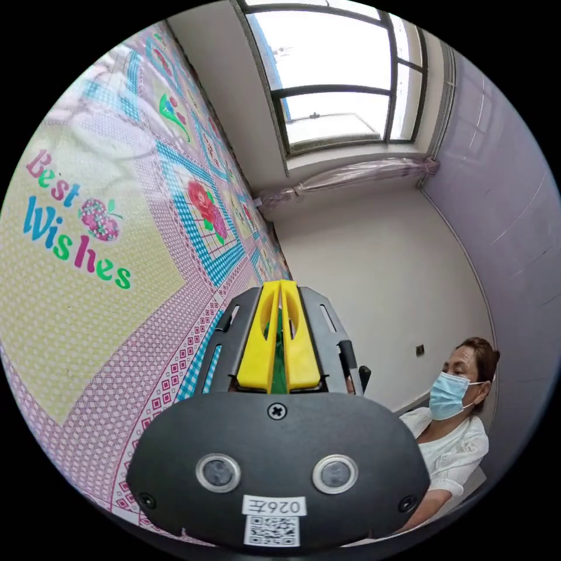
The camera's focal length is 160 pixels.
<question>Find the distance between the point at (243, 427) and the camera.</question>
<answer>About 4.1 cm.</answer>
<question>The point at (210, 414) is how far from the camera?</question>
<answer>About 4.3 cm.</answer>
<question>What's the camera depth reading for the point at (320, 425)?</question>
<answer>About 4.2 cm.</answer>
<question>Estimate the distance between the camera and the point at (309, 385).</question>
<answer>About 6.2 cm.</answer>
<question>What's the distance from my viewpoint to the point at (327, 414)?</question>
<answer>About 4.5 cm.</answer>
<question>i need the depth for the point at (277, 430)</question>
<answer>About 4.0 cm.</answer>
